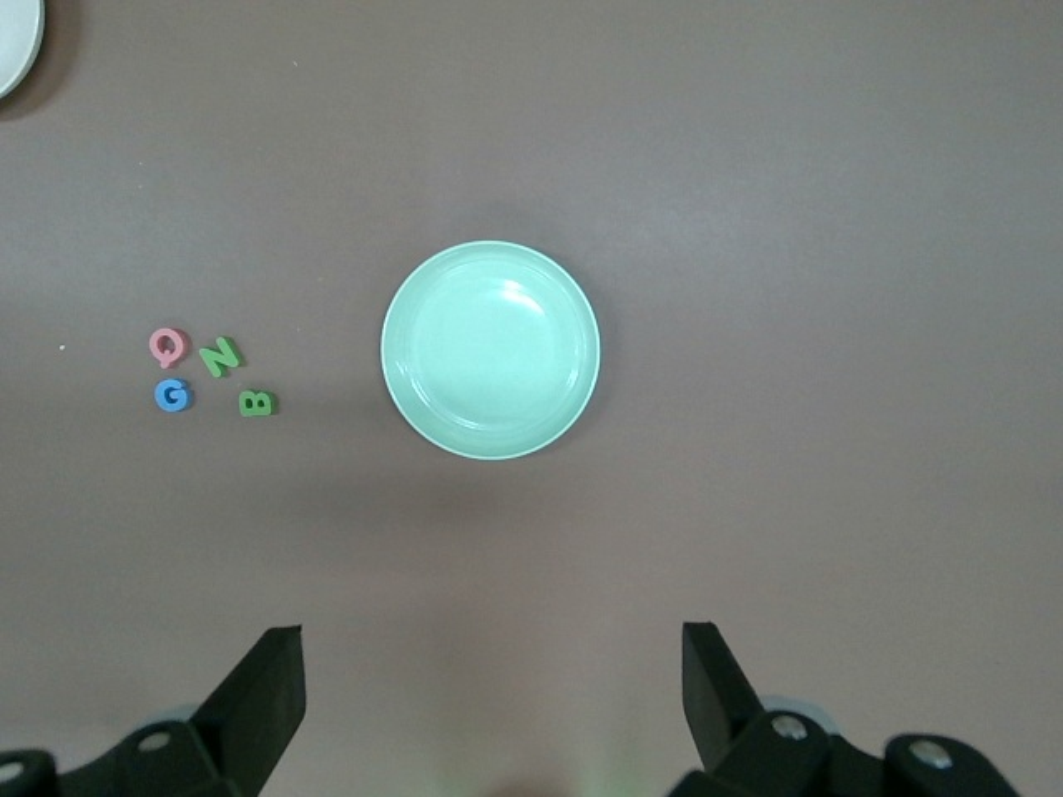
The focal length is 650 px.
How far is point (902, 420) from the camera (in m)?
0.603
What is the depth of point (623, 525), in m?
0.628
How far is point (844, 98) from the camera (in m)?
0.562
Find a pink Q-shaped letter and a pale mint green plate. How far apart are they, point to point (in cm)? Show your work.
Pink Q-shaped letter: pixel (168, 344), depth ≈ 61.5 cm
Pale mint green plate: pixel (489, 341), depth ≈ 60.2 cm
Offset across the image ≈ 31.0 cm
Depth offset = 61.5 - 60.2 = 1.3 cm
Straight-line distance = √(offset across the image² + depth offset²) = √(31.0² + 1.3²) = 31.0 cm
